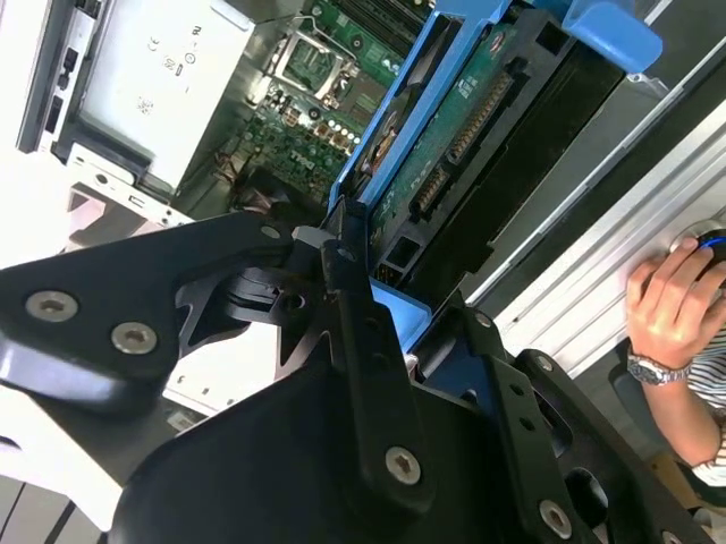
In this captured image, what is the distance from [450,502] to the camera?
0.234ft

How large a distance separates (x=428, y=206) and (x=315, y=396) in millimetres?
68

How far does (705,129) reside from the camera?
446 mm

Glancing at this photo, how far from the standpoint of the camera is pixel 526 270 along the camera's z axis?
1.100ft

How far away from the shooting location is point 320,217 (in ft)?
1.358

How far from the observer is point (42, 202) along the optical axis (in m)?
0.512

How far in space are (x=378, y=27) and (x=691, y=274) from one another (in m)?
0.410

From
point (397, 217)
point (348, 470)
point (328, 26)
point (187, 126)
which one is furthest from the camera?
point (328, 26)

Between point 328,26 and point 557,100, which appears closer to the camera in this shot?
point 557,100

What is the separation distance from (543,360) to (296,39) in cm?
35.4

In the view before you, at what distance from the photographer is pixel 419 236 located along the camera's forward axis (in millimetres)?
129

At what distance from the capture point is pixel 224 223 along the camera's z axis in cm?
10.9

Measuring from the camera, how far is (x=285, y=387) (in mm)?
79

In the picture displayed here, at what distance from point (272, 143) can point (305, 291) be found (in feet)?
1.204

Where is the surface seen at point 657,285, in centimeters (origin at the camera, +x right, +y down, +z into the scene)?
(33.0, 1.8, 49.7)

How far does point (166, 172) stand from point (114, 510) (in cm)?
30.0

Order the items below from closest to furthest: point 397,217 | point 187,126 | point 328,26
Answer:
point 397,217 → point 187,126 → point 328,26

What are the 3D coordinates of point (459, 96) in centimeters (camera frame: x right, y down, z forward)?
(2.8, -4.9, 12.8)

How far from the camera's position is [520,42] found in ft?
0.357

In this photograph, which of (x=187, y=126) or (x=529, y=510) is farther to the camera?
(x=187, y=126)

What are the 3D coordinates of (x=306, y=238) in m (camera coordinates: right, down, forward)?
(-0.015, -0.008, 0.126)

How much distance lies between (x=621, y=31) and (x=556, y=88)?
0.055ft
